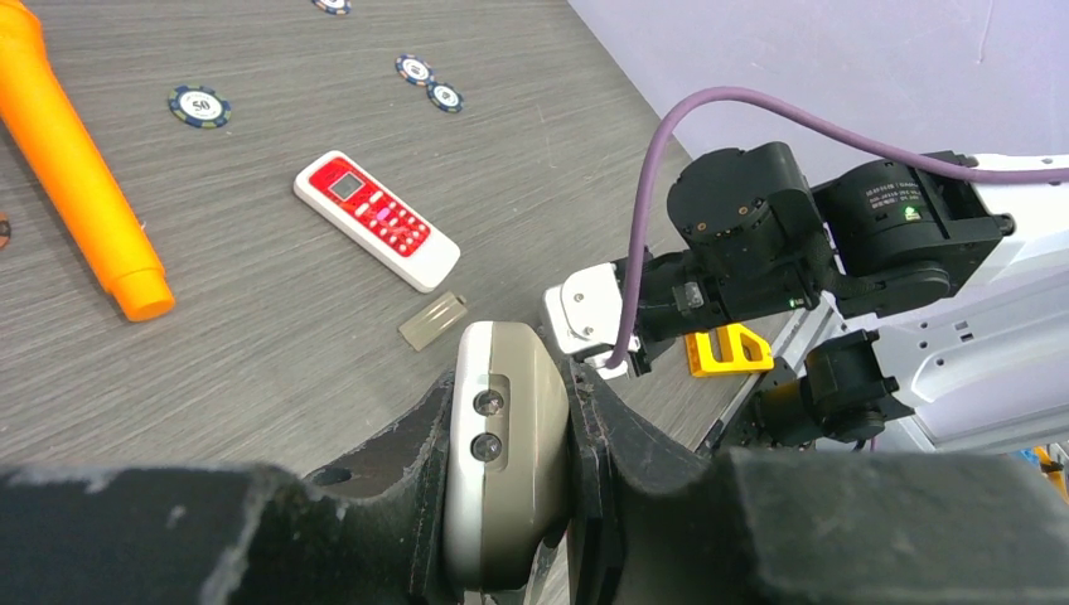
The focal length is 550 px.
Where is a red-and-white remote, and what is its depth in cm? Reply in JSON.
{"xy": [335, 185], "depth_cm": 41.9}
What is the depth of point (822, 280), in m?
0.31
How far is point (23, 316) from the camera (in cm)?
29.1
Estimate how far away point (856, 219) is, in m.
0.30
